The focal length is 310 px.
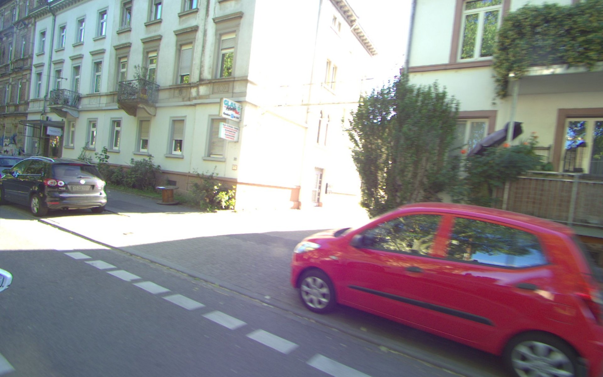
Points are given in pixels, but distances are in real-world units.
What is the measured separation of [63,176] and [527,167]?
1157cm

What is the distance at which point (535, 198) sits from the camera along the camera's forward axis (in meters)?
6.75

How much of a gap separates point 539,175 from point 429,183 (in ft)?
7.47

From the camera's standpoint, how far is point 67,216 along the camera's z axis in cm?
902

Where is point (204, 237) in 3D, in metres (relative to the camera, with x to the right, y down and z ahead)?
(-2.45, 0.97, 7.72)

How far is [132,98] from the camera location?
1759 centimetres

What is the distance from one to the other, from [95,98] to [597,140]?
2461 cm

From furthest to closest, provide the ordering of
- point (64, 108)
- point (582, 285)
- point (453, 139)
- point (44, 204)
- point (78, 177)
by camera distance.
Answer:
point (64, 108), point (78, 177), point (44, 204), point (453, 139), point (582, 285)

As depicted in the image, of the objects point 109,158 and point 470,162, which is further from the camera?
point 109,158

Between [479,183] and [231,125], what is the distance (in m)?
9.84

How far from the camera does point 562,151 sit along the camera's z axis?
768 centimetres

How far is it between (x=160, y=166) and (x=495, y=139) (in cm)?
1488

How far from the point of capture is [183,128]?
51.1 feet

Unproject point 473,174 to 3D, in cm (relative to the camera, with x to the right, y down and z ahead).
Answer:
(402, -51, 732)

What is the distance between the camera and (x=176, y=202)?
13306 mm

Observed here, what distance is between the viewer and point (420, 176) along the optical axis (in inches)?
366

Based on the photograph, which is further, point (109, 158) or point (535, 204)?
point (109, 158)

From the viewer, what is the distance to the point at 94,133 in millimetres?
20750

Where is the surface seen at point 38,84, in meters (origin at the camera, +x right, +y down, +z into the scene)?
(-21.23, -8.63, 24.86)

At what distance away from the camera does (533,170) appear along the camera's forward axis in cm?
688

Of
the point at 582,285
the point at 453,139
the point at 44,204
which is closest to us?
the point at 582,285

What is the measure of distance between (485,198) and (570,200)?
1.55 metres

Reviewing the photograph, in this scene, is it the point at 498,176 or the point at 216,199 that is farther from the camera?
the point at 216,199
